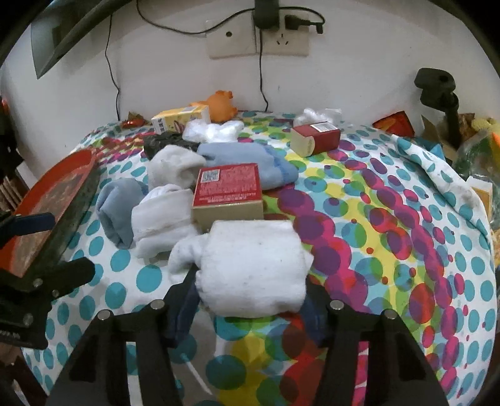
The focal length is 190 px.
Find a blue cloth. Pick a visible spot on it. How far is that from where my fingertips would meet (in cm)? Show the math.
Where the fingertips would meet: pixel (248, 268), depth: about 12.9 cm
Blue cloth: pixel (277, 172), depth: about 17.3 cm
Forward = object depth - fingertip depth = 17.3 - 12.9 = 4.4 cm
Right of the fingertips: about 2.7 cm
Down from the fingertips: about -7.6 cm
Straight-line distance = sqrt(forward^2 + right^2 + down^2) = sqrt(4.4^2 + 2.7^2 + (-7.6)^2) = 9.2 cm
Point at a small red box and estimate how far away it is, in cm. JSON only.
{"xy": [309, 140], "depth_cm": 19.8}
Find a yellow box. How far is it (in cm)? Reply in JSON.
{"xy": [169, 120], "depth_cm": 23.5}
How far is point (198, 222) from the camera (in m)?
0.13
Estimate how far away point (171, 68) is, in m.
0.27
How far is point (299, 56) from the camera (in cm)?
22.3
